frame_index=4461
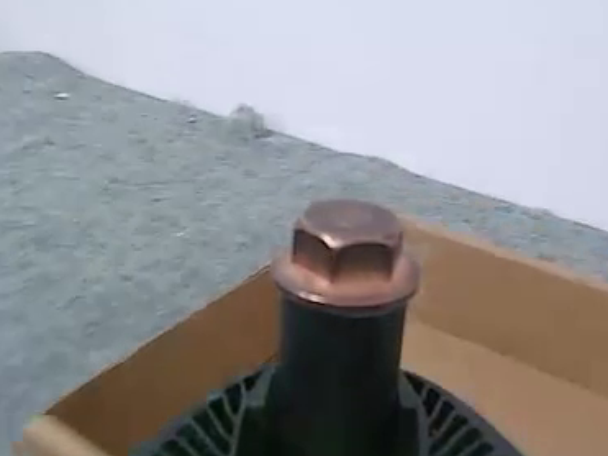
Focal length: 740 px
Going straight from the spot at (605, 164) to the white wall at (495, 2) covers 10 cm.
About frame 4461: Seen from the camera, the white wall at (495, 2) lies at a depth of 37 cm.
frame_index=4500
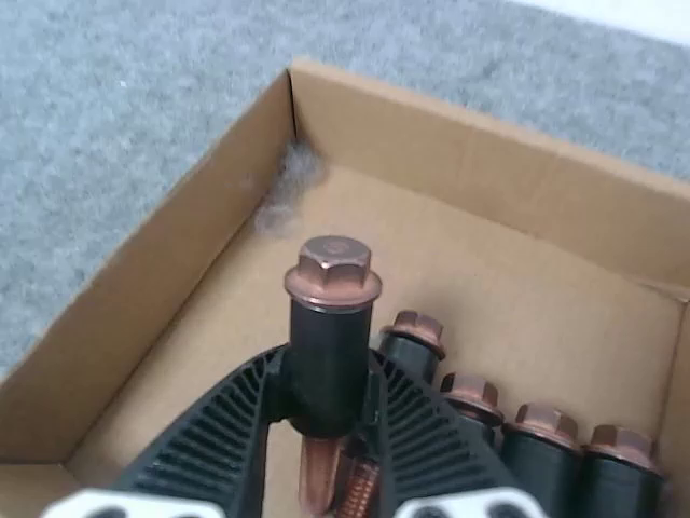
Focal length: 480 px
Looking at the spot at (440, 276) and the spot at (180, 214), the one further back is the spot at (440, 276).
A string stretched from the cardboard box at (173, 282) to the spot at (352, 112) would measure 8 cm.
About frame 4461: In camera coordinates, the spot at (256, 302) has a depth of 24 cm.
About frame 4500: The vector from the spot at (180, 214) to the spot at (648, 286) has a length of 15 cm.
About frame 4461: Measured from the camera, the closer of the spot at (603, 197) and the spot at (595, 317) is the spot at (595, 317).
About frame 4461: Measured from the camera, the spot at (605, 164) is 36 cm away.
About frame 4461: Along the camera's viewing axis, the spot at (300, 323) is 10 cm out.
